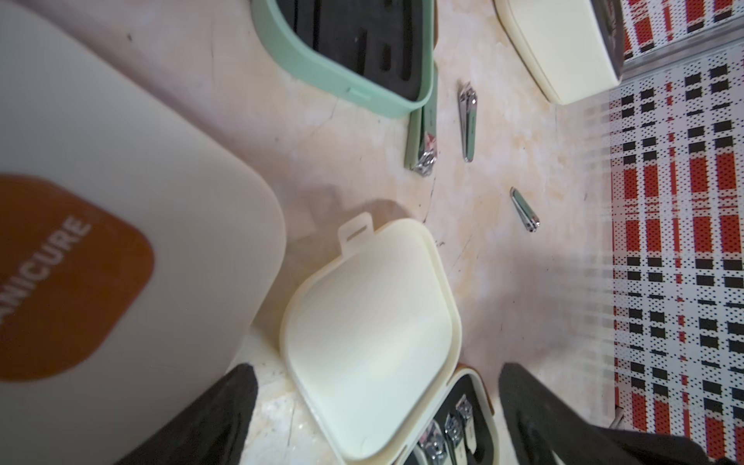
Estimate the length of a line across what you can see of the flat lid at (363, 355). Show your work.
True size ≈ 11.8 cm
Opposite edges: (316, 421), (438, 253)
Apparent size = √((438 - 316)² + (421 - 253)²) = 208 px
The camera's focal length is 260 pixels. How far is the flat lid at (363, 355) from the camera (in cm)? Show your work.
Depth = focal length × true size / apparent size = 260 × 11.8 / 208 = 14.8 cm
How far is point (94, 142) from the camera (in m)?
0.067
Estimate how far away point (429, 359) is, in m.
0.180
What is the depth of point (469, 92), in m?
0.210
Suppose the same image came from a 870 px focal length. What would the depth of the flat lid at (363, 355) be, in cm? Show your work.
Depth = focal length × true size / apparent size = 870 × 11.8 / 208 = 49.4 cm
